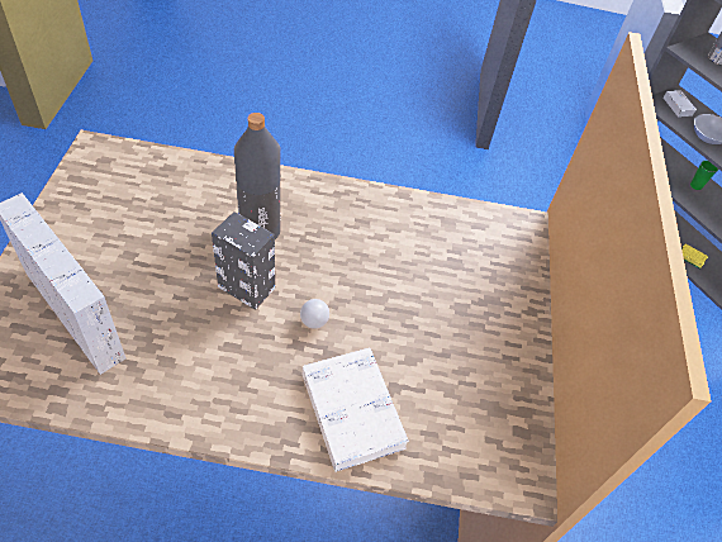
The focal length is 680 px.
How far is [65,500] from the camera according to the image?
1.941 m

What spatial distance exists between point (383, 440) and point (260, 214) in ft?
1.650

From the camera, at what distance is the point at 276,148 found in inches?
49.61

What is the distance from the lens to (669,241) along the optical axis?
35.30 inches

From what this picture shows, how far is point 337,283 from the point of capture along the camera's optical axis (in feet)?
4.562

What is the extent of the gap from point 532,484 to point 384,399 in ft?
0.950

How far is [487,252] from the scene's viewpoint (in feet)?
4.841

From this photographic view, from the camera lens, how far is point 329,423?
1.173 meters

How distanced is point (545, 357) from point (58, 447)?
4.844 feet

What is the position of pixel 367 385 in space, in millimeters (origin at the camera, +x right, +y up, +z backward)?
(12, -204, -1222)

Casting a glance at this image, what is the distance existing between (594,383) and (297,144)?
2054mm

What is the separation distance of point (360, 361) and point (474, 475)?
278 mm

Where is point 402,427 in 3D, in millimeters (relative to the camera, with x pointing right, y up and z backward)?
(71, -269, -1181)

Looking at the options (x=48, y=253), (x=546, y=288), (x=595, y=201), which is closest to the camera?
(x=48, y=253)

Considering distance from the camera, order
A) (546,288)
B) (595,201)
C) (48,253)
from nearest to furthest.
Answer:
(48,253)
(595,201)
(546,288)

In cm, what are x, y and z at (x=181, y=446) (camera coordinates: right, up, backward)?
(-30.3, -29.6, -115.9)

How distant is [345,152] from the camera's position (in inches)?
113.71

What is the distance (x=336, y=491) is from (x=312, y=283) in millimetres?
897

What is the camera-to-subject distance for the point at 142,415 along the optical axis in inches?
46.64

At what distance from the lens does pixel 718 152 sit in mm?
2368

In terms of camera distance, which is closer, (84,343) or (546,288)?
(84,343)
